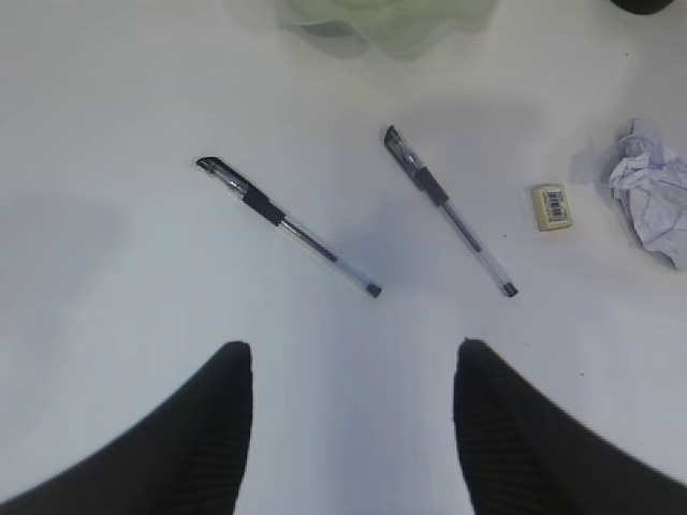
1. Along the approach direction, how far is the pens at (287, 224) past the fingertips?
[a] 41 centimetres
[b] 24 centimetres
b
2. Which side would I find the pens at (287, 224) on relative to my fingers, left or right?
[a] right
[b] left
b
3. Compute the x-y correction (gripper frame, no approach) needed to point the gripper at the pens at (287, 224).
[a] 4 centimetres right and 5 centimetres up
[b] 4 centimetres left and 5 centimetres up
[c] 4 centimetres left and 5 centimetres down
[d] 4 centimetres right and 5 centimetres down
c
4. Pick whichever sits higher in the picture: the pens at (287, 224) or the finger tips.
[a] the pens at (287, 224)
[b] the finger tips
a
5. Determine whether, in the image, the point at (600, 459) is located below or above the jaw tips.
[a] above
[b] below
b
